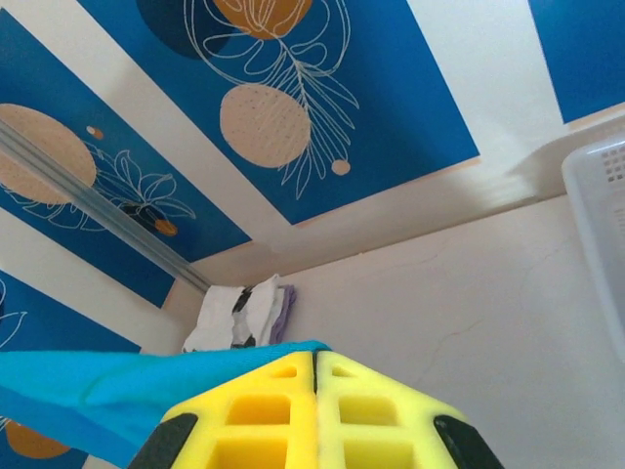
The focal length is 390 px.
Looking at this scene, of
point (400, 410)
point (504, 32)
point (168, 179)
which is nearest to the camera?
point (400, 410)

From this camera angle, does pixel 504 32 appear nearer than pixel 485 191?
Yes

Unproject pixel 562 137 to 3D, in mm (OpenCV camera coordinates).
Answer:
(395, -152, 595)

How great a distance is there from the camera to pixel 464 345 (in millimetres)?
589

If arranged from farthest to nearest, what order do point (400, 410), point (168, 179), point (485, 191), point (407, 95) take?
point (168, 179)
point (485, 191)
point (407, 95)
point (400, 410)

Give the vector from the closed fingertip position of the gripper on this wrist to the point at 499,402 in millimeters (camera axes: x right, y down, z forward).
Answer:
(252, 191, 416)

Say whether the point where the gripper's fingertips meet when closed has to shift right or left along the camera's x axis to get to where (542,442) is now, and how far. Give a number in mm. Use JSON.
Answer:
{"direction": "right", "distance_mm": 277}

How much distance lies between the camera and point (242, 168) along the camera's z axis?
77.0 centimetres

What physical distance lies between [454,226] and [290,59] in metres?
0.438

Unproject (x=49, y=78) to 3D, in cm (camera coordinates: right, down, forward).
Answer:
(-47.9, -28.5, 69.5)

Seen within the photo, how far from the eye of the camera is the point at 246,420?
72mm

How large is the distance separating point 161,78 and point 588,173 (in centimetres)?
69.2

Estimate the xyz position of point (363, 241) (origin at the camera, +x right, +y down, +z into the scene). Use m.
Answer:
(0.119, 0.016, 0.864)

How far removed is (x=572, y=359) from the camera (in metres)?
0.491

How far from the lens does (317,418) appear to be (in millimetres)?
62

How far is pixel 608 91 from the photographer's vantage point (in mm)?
533

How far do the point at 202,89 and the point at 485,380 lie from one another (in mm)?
638

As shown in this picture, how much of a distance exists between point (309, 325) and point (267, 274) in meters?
0.258

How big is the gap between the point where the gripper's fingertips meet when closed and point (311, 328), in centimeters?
73.5

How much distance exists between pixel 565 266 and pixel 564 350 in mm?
134

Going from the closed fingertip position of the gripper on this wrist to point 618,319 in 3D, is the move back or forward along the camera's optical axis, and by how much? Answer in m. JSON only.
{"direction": "forward", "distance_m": 0.306}

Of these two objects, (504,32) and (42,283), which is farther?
(42,283)

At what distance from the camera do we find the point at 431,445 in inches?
2.18

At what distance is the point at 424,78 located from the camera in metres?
0.568

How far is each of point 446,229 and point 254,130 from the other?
417 millimetres

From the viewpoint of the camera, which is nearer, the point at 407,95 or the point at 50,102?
the point at 407,95

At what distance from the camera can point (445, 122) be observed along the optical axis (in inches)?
24.16
